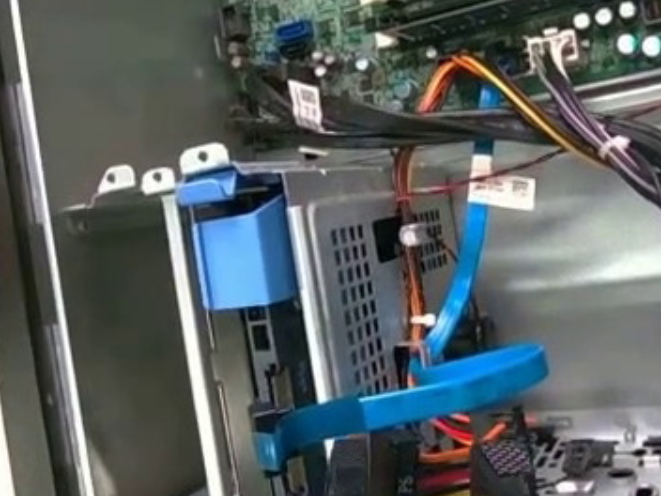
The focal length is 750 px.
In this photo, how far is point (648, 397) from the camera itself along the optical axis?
12.64 inches

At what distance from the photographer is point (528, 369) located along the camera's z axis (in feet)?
0.610

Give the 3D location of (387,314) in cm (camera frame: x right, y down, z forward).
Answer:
(2.1, 2.3, 26.7)

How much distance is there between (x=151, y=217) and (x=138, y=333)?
47 mm

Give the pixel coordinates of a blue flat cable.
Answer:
(408, 406)

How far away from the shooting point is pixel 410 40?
1.076ft

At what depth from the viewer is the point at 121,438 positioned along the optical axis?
0.873 feet

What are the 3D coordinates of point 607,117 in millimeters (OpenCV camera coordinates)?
(98, -46, 254)

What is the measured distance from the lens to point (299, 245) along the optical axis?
8.66 inches

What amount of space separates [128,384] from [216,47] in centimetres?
17.0

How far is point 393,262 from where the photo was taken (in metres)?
0.278

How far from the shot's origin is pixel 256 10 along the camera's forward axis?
0.368 meters

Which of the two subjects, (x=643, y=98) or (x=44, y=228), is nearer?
(x=44, y=228)

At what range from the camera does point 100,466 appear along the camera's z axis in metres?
0.250

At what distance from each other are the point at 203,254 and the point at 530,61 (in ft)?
0.501

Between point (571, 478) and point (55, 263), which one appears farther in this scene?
point (571, 478)

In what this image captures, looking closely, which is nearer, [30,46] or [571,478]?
[30,46]

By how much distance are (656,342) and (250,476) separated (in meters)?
0.186
